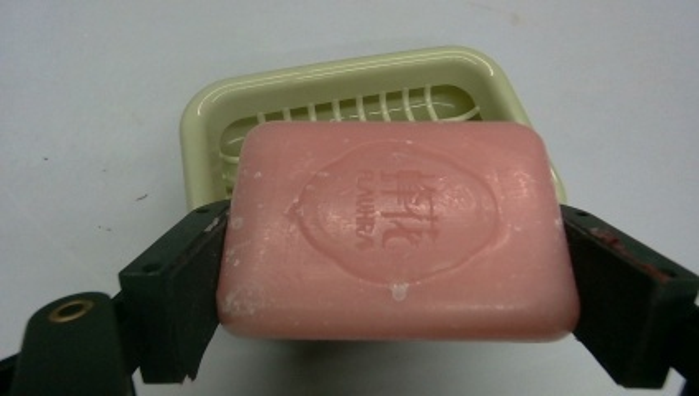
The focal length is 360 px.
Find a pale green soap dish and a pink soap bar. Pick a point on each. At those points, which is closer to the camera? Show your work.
Pale green soap dish: at (436, 84), depth ≈ 14.6 cm
Pink soap bar: at (396, 236), depth ≈ 7.3 cm
Compare the depths: 7.3 < 14.6
Closer: pink soap bar
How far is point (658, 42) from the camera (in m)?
0.199
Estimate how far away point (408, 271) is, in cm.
7.0
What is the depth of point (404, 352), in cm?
12.7
